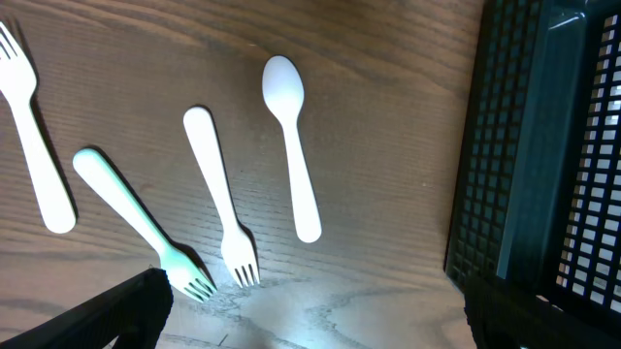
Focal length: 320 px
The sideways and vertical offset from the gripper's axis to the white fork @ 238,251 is 6.4 cm to the left and 10.7 cm down.
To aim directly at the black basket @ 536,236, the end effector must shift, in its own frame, down.
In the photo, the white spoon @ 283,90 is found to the left of the gripper.
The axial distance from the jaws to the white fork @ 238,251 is 14.5 cm.
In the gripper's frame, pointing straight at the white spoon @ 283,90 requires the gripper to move up.
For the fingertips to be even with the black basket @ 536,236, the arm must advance 17.5 cm.
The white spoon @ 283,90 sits 26.1 cm from the camera.
